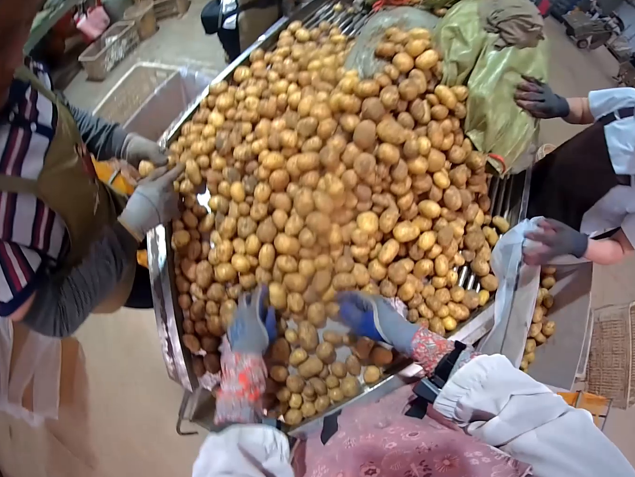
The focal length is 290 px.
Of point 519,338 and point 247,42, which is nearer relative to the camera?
point 519,338

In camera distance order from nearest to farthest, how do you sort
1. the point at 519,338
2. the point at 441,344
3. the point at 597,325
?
the point at 441,344
the point at 519,338
the point at 597,325

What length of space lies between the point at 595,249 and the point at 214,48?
2.550m

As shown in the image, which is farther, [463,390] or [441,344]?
[441,344]

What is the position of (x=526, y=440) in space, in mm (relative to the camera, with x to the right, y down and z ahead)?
(203, 199, 177)

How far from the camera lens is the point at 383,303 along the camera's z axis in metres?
0.479

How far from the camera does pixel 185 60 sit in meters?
1.851

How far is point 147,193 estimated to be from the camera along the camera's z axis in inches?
17.42

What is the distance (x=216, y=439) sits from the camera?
309 millimetres

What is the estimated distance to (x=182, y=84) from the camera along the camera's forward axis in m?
0.991

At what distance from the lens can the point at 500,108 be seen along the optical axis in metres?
0.538

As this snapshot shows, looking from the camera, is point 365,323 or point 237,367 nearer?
point 237,367

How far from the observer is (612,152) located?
0.409m

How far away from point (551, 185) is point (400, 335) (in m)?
0.703

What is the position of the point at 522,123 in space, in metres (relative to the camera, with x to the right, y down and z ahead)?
(0.469, -0.284, 0.518)

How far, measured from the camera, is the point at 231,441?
0.976 ft

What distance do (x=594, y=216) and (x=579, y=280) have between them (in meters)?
0.340

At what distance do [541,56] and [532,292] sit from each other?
63.2 cm

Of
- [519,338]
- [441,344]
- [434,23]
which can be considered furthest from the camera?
[434,23]

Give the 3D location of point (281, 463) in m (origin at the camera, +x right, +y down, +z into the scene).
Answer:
(-0.061, 0.311, 0.315)

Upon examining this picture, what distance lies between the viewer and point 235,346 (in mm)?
473

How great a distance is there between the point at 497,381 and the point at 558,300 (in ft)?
2.421

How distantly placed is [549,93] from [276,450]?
36.24 inches
